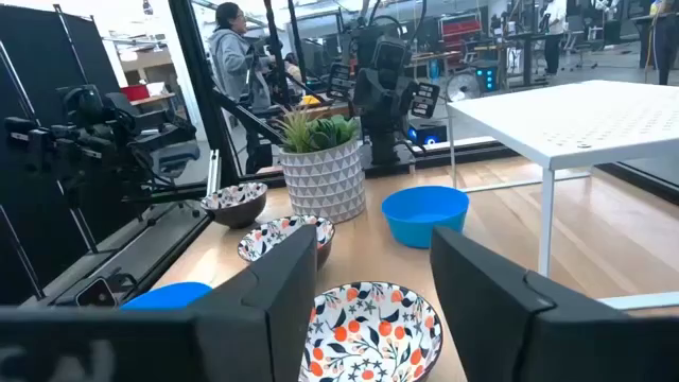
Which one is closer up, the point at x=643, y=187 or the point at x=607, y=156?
point at x=607, y=156

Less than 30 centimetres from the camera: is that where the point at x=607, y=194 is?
No.

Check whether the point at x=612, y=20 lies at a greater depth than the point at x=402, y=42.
Yes.

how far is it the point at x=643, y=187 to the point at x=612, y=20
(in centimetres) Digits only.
389.1

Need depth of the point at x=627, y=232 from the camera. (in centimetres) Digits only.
42.6

